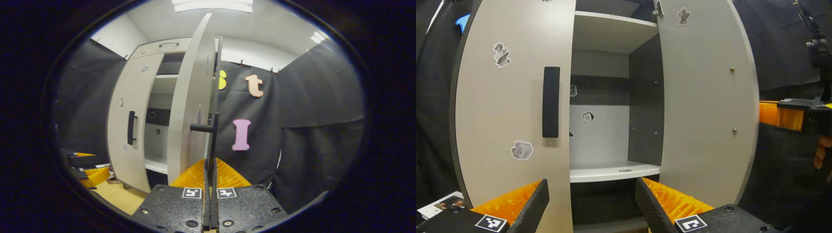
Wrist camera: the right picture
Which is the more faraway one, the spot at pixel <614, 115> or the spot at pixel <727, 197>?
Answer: The spot at pixel <614, 115>.
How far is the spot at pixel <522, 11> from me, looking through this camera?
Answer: 277 millimetres.
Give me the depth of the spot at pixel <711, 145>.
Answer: 285 millimetres.
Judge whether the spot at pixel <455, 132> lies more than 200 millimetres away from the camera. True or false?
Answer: True.
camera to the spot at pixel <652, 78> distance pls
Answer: 514 millimetres.
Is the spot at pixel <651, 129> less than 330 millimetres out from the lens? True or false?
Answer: False.
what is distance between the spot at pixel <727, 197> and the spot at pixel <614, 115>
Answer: 551 millimetres.
